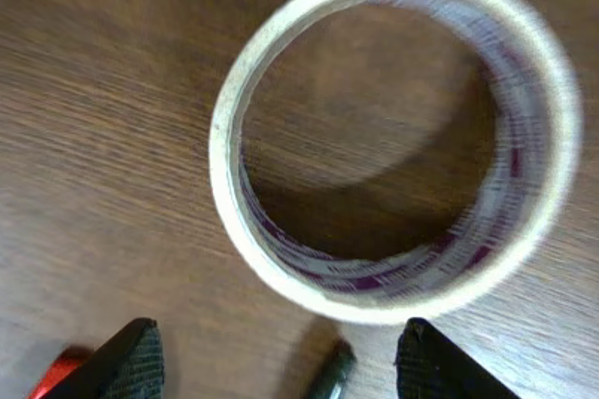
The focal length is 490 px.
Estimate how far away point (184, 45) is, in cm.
13.3
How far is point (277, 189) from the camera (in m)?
0.145
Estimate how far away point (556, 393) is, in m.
0.171
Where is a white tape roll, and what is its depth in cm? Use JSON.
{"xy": [419, 283], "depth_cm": 13.6}
